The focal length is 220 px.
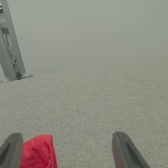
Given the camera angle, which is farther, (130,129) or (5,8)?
(5,8)

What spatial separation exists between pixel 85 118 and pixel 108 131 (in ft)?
0.134

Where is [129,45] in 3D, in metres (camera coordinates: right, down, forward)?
(0.146, -0.125, 0.775)

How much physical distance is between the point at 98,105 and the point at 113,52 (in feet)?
1.530

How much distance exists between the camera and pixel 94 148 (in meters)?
0.256

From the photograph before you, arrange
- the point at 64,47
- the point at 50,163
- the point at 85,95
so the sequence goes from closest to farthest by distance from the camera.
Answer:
the point at 50,163 → the point at 85,95 → the point at 64,47

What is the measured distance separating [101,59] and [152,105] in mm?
464

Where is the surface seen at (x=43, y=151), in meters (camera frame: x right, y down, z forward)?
(-0.032, 0.054, 0.172)

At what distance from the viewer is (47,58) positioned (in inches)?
29.06

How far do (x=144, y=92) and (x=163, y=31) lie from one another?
1.577ft

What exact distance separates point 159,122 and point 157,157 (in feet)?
0.197

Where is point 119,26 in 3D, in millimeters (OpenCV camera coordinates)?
(106, -178, 738)

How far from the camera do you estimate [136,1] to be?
0.717m

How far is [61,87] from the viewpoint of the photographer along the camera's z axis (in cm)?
39.8

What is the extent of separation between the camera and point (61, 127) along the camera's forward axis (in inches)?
11.48

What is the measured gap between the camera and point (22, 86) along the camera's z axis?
1.377 ft

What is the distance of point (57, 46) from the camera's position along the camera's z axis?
2.386ft

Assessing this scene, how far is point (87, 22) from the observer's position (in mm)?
714

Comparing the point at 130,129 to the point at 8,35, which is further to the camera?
the point at 8,35

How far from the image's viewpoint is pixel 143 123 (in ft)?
0.962

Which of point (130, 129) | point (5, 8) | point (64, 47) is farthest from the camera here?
point (64, 47)

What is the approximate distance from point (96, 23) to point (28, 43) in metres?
0.217
